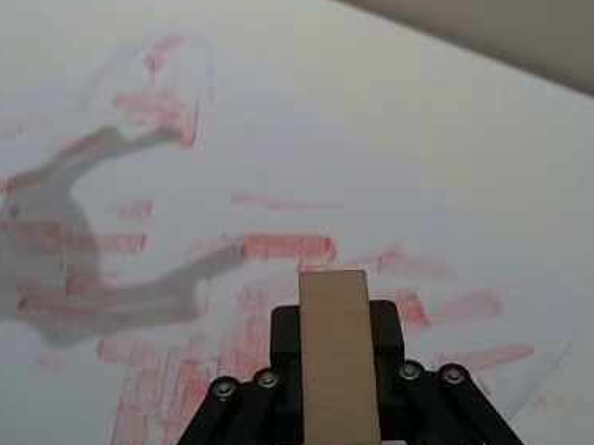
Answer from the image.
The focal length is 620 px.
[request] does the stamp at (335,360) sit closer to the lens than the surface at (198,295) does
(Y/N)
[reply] Y
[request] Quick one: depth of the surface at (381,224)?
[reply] 0.288 metres
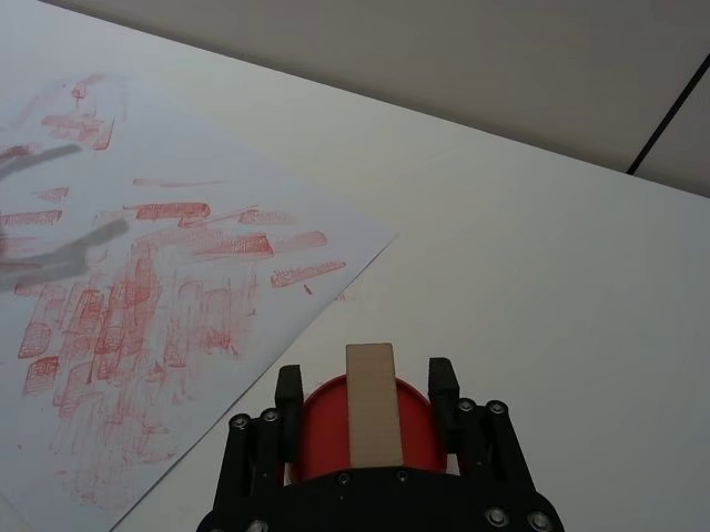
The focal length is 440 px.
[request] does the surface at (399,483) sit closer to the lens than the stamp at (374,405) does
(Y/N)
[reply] Y
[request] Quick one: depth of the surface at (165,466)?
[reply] 0.174 metres
